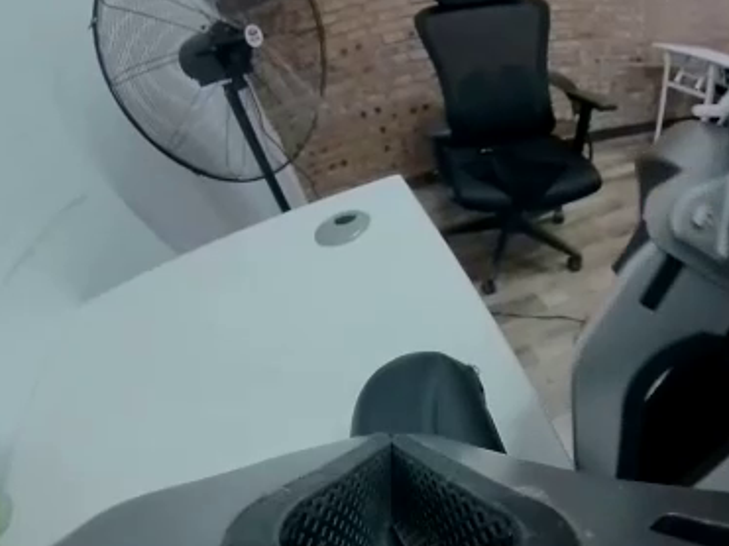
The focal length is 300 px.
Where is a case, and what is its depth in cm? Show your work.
Location: (425, 395)
Opposite edges: (362, 390), (485, 403)
Apparent span = sqrt((485 - 362)^2 + (403 - 390)^2) = 124 px
Physical span: about 6.1 cm
Distance = focal length * physical span / apparent span = 300 * 6.1 / 124 = 14.8 cm
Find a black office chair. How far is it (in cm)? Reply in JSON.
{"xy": [504, 107], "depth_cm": 100.1}
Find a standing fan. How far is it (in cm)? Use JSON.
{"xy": [209, 57], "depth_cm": 59.8}
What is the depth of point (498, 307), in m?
1.094
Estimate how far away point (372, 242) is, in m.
0.296
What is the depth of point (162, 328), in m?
0.288
